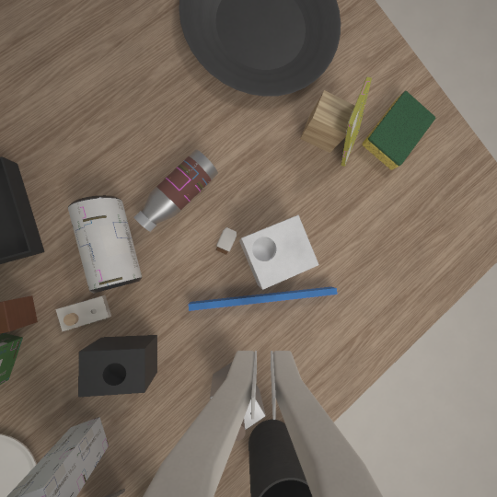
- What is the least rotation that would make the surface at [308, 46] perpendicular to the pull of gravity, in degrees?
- 17 deg.
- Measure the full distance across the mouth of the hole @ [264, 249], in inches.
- 1.3 in.
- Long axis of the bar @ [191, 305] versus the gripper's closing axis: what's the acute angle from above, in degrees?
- 5 deg.
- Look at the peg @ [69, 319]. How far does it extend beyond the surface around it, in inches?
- 0.3 in.
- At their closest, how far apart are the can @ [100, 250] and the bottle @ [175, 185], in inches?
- 0.4 in.
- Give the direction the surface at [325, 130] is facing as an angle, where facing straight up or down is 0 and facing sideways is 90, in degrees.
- 89 deg.
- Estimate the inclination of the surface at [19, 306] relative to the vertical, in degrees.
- 0 deg.
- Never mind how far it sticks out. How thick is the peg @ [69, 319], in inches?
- 0.7 in.
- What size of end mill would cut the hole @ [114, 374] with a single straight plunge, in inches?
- 1.1 in.
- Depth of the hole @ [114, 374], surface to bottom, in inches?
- 0.9 in.
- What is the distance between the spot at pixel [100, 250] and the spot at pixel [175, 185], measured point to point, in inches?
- 5.0 in.
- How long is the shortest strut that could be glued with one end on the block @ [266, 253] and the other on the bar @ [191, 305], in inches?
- 0.6 in.
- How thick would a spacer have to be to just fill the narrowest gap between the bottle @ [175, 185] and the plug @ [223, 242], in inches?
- 2.6 in.
